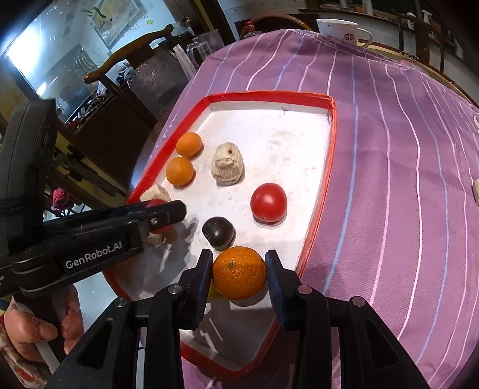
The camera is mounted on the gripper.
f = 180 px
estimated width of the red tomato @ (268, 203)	3.0 cm
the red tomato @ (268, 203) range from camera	14.3 cm
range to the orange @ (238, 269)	10.5 cm
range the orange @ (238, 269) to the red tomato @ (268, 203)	6.0 cm
